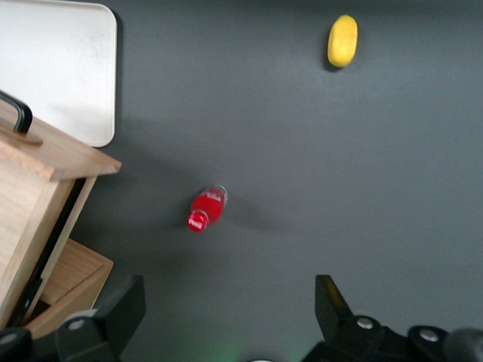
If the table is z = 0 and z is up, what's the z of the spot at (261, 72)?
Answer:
It's 0 mm up.
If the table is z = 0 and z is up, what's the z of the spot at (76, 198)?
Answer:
Its height is 236 mm.
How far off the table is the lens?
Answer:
It's 598 mm up.
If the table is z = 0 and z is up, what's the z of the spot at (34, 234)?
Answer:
It's 287 mm up.
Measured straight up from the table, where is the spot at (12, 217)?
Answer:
It's 231 mm up.
